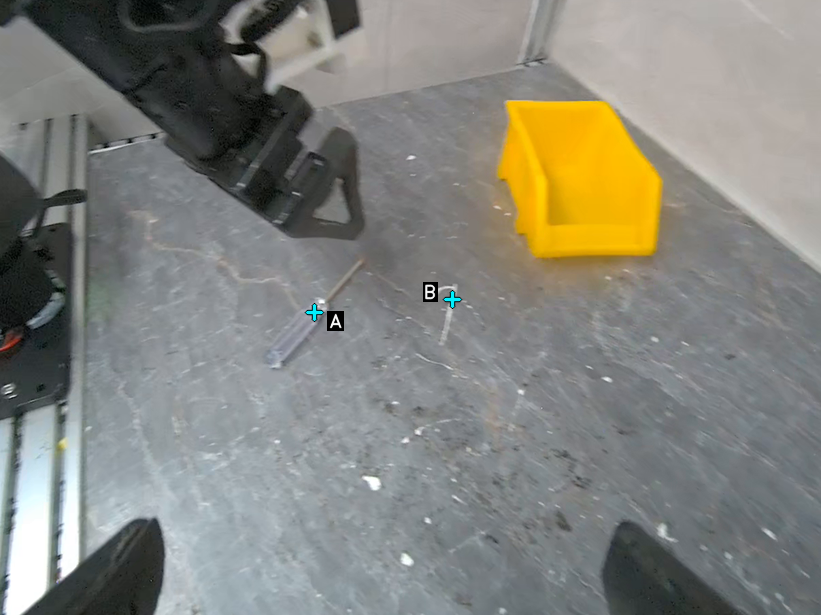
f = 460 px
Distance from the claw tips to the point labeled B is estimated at 35.0 cm.
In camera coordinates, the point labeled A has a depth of 42.3 cm.
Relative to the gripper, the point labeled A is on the left.
